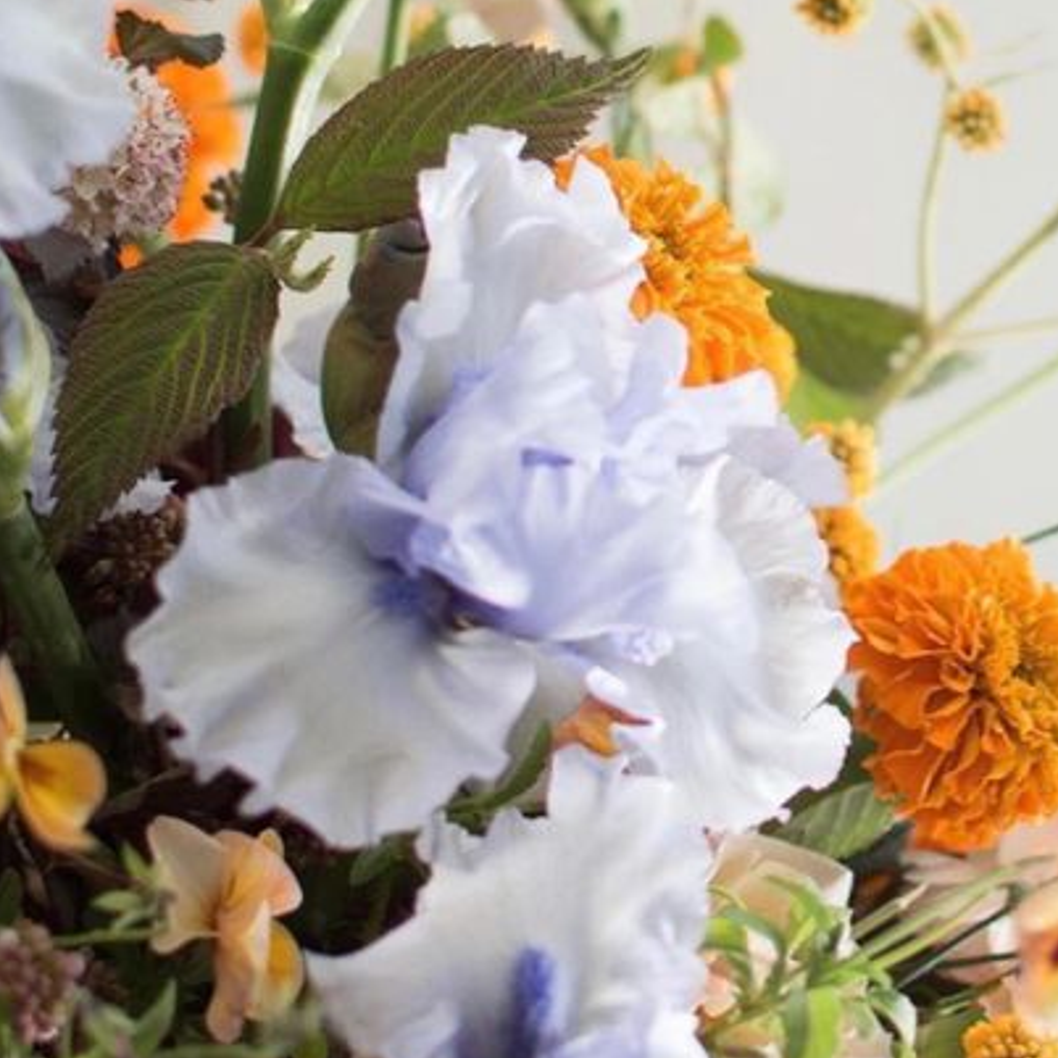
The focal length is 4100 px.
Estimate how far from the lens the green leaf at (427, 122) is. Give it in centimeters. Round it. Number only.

64

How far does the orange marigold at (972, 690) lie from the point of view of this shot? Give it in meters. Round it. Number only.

0.69

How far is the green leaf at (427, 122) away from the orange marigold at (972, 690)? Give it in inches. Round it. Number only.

5

